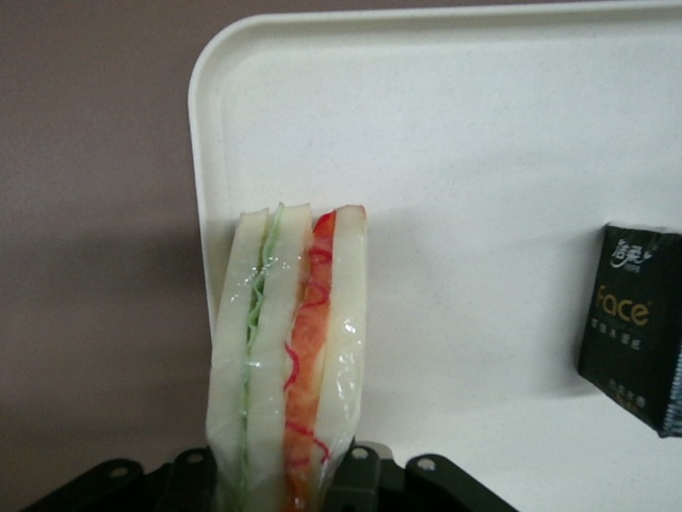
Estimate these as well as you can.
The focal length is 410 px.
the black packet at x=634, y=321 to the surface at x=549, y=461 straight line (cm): 9.1
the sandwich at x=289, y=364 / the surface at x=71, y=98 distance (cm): 15.8
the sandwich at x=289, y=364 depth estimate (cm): 12.2
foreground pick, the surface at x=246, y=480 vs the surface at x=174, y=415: surface at x=246, y=480
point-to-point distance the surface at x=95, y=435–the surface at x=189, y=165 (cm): 14.3
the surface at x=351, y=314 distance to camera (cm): 13.1
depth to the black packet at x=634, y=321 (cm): 16.4
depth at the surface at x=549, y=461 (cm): 21.0
